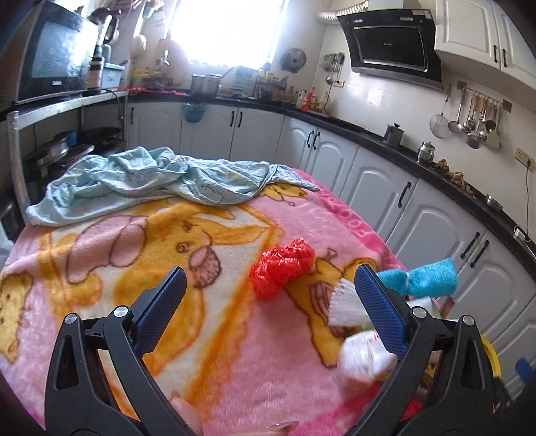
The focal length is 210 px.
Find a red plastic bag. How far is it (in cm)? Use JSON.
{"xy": [280, 265], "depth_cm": 24.2}
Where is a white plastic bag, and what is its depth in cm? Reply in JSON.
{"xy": [365, 361], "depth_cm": 13.8}
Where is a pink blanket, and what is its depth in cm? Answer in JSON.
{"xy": [252, 364], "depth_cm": 17.7}
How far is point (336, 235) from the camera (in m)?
0.426
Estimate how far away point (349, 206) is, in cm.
111.7
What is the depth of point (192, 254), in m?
0.294
